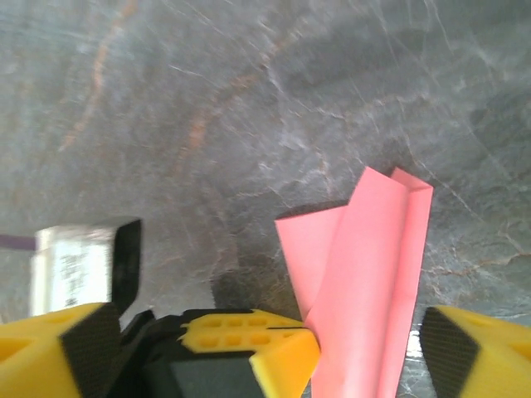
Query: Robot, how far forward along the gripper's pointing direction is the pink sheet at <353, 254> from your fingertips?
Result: 4.6 centimeters
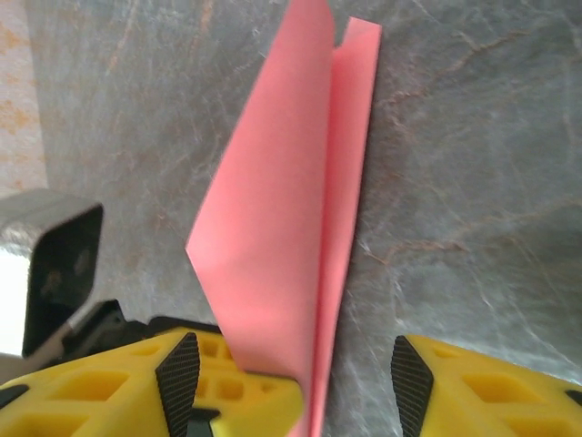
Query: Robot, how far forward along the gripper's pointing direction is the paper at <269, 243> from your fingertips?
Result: 4.2 centimeters
